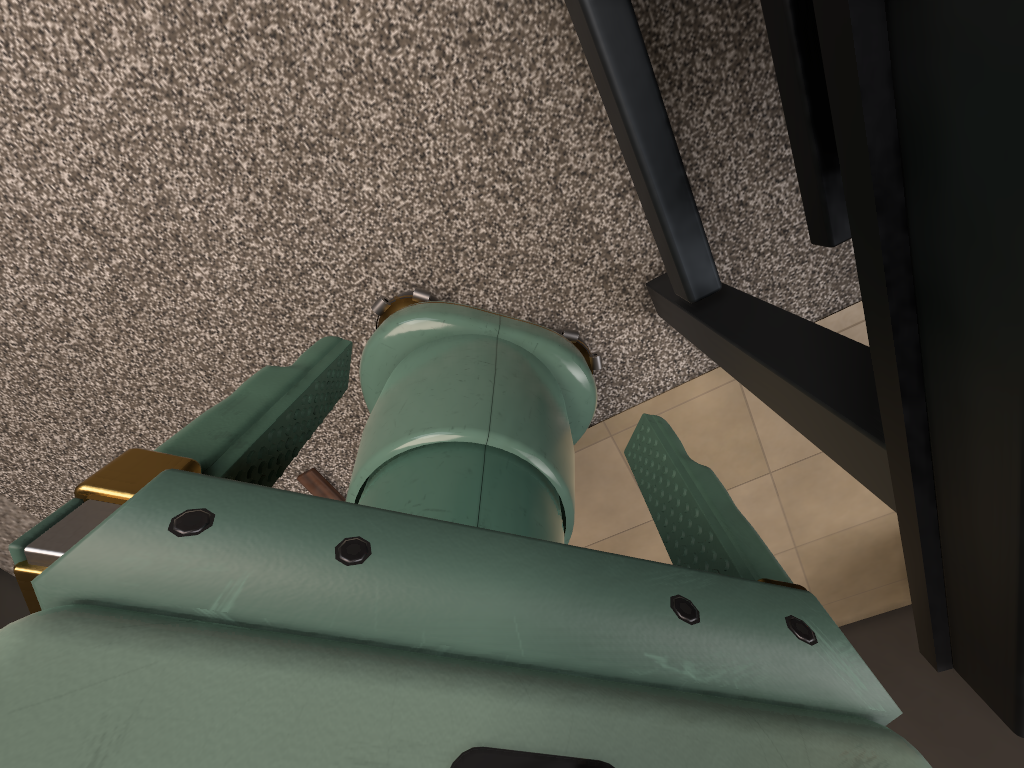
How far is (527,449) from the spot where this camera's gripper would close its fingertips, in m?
0.347

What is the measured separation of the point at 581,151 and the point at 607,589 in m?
0.911

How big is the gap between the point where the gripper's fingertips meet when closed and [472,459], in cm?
31.8

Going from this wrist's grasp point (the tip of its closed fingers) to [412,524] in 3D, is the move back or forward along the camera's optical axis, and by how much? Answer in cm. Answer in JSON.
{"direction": "back", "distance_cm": 9.1}

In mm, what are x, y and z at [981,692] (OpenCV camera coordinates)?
(350, 230, 297)

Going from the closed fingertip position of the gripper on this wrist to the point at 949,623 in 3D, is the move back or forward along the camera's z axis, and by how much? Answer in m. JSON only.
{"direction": "forward", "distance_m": 0.140}

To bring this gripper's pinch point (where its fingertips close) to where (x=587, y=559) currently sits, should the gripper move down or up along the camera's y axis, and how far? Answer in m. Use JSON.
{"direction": "down", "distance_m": 0.022}

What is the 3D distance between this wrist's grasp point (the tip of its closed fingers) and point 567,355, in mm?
595

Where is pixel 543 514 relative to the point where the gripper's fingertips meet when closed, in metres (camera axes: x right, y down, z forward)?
(0.041, 0.142, 0.300)

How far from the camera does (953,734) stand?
1.191 meters

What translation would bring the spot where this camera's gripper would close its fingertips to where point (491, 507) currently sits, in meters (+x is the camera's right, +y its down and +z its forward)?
(-0.016, 0.121, 0.257)

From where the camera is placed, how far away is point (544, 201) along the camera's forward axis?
849 mm

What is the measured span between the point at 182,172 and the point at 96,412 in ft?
2.313

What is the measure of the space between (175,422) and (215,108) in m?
0.779

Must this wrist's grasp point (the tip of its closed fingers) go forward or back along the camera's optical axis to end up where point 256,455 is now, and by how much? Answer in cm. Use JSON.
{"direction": "back", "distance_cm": 6.6}

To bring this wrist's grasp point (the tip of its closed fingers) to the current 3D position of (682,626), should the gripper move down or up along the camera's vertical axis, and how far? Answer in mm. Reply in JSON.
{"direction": "down", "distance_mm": 29}

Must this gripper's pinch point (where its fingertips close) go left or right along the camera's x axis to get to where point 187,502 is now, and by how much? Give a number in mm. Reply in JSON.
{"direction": "left", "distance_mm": 39}

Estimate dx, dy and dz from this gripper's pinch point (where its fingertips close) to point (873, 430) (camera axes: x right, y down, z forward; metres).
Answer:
(0.334, 0.036, 0.210)

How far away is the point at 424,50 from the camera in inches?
28.82

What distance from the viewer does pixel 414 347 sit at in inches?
28.09
